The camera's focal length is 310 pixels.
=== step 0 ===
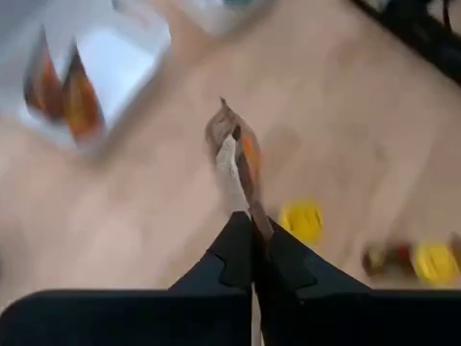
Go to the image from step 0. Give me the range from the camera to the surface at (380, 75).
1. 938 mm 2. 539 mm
2
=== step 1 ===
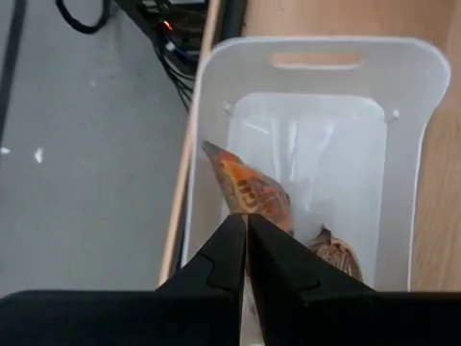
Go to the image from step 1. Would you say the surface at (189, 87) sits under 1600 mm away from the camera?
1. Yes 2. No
1
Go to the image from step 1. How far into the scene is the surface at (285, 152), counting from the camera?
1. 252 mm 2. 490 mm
1
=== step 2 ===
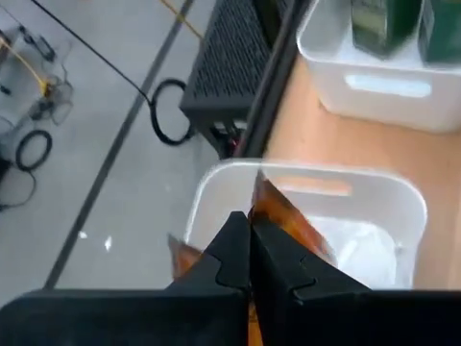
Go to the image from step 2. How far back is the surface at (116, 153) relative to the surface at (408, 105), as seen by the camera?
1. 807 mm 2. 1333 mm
2
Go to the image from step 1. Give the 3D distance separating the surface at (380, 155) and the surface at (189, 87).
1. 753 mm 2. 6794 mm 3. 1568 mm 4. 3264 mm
1
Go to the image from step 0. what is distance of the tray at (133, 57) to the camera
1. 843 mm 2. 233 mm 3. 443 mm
3
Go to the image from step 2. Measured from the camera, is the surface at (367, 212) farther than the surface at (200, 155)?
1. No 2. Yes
1
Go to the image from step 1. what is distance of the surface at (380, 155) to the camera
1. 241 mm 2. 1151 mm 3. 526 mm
1
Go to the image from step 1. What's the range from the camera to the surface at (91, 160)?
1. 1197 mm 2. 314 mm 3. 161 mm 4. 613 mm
1
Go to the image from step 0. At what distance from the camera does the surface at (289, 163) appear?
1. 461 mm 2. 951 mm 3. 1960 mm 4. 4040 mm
1
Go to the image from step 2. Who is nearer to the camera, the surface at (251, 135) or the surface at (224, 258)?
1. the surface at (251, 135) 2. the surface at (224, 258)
2
